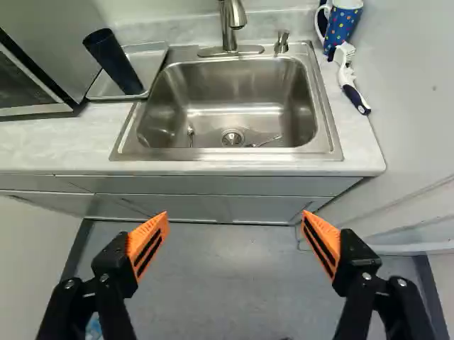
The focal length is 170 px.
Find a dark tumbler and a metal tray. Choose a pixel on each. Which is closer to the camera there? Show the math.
Dark tumbler: pixel (101, 44), depth ≈ 44.4 cm
Metal tray: pixel (145, 57), depth ≈ 70.0 cm
Comparison: 44.4 < 70.0
Answer: dark tumbler
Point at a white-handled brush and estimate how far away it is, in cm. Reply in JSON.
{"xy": [344, 53], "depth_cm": 53.7}
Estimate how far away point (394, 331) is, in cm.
8.6
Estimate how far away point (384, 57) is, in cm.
41.2
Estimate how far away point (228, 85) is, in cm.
72.6
